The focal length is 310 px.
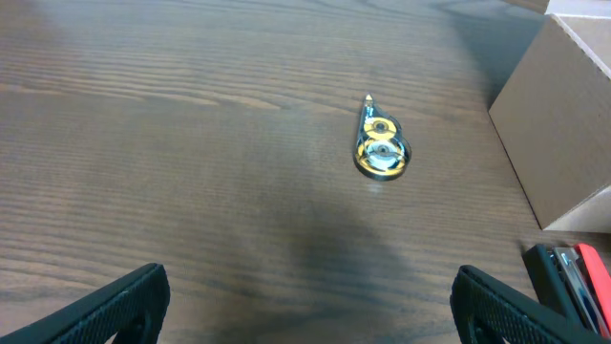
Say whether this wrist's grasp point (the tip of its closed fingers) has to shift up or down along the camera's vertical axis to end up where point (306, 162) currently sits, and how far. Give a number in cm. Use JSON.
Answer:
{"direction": "up", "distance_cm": 4.2}

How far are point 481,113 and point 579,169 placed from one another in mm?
125

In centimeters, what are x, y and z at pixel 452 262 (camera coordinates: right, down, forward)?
(10.1, 6.2, 21.5)

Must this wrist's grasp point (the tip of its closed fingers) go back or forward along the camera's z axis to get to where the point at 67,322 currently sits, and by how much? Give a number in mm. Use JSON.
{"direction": "back", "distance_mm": 36}

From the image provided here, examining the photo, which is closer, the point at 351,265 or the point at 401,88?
the point at 351,265

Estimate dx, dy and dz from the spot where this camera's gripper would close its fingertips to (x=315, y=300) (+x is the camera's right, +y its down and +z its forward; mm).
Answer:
(6, 48, 102)

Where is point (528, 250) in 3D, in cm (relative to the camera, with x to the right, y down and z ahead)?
(15.2, 5.4, 21.2)

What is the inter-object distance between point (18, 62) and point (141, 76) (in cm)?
14.0

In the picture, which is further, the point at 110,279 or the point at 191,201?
the point at 191,201

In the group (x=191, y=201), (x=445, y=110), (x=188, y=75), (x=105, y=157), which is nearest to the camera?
(x=191, y=201)

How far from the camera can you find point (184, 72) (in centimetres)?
33.4

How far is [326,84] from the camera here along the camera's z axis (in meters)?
0.329

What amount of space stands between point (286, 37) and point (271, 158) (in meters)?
0.193

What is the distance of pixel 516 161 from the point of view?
26.1 centimetres

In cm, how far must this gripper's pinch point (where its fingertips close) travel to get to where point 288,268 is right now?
11.8

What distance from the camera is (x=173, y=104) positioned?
11.91 inches

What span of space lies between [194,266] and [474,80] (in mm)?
336

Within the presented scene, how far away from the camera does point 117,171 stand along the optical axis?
0.829 ft

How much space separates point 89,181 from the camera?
0.807 feet

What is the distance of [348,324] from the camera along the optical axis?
189 millimetres

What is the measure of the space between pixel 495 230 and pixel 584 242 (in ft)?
0.212

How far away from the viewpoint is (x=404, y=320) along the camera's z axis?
19.1cm

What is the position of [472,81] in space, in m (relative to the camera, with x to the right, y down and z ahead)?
(0.181, -0.100, 0.340)

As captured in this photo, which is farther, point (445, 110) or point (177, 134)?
point (445, 110)

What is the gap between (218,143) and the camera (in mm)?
274

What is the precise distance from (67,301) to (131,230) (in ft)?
0.178

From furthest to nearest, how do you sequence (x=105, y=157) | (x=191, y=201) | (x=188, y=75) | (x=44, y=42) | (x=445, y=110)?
(x=44, y=42), (x=188, y=75), (x=445, y=110), (x=105, y=157), (x=191, y=201)
